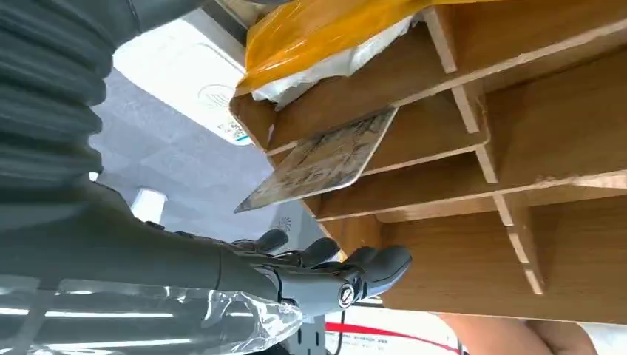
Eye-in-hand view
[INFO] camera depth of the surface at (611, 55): 124 mm
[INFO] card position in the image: (323, 158)
